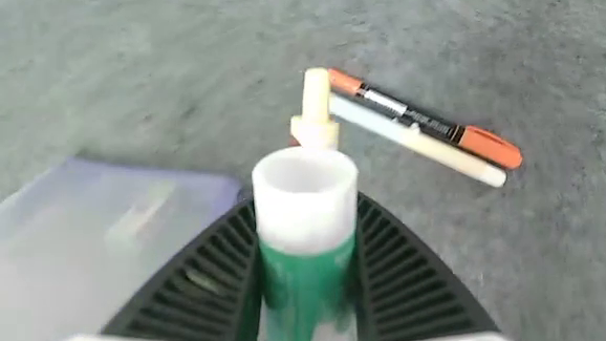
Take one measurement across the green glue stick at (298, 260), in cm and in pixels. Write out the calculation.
True size ≈ 1.9 cm
Edges: (263, 261), (350, 260)
Apparent size = sqrt((350 - 263)^2 + (261 - 260)^2) = 87 px
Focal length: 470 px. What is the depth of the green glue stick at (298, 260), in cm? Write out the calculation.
Depth = focal length * true size / apparent size = 470 * 1.9 / 87 = 10.3 cm
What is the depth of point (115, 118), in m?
0.32
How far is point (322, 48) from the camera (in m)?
0.32
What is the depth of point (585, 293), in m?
0.29
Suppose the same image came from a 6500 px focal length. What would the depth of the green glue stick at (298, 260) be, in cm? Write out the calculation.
Depth = focal length * true size / apparent size = 6500 * 1.9 / 87 = 142.0 cm
